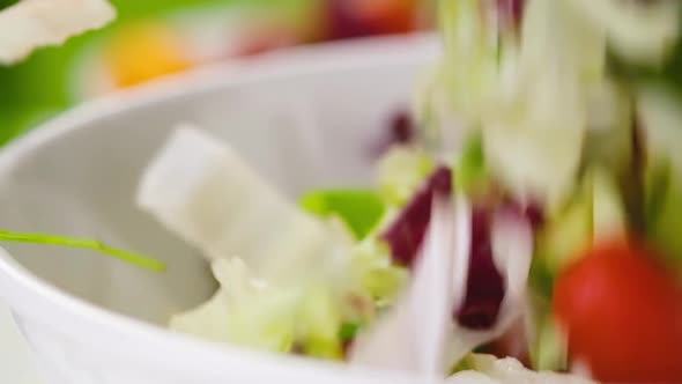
<question>what depth is the white endive leaf at (232,209) at
Answer in millimeters. Leave out the unit.</question>
<answer>433</answer>
<question>what is distance of the red radicchio leaf at (486,266) to the camera
Answer in millimeters. Leave out the unit.</question>
<answer>349</answer>
<question>teleop here, will the white endive leaf at (232,209) fit between the pads at 50 millimeters open?</question>
<answer>yes</answer>
